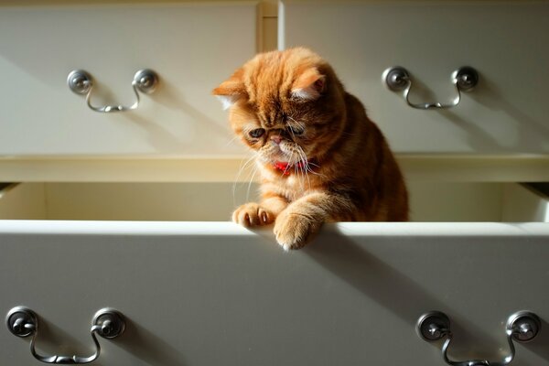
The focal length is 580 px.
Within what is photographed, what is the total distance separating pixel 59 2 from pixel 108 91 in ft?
0.51

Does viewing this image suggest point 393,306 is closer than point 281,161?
Yes

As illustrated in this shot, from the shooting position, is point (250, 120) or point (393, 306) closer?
point (393, 306)

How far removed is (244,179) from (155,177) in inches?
7.3

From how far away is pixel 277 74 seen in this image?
0.87 meters

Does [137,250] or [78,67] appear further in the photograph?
[78,67]

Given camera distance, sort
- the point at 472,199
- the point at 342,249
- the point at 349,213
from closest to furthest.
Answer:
the point at 342,249, the point at 349,213, the point at 472,199

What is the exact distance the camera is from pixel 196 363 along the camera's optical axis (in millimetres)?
683

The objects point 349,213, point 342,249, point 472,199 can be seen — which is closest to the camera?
point 342,249

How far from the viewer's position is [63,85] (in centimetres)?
97

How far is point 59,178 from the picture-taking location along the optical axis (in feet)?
3.51

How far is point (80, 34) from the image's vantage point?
0.94 metres

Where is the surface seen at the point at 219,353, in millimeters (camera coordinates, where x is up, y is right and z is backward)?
(-201, -65, -680)

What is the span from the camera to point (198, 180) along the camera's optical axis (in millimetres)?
1104

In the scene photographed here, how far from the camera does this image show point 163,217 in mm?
1342

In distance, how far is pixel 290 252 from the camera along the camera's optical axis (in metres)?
0.65

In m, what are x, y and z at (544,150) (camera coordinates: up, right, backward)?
(0.06, 0.46, -0.99)

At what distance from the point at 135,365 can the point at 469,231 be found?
1.36ft

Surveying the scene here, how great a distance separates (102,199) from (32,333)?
0.69m

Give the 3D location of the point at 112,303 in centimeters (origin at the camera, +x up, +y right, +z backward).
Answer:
(-14, -19, -67)

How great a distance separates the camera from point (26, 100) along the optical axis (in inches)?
38.4

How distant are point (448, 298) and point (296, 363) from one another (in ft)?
0.63

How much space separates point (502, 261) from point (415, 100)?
1.31ft
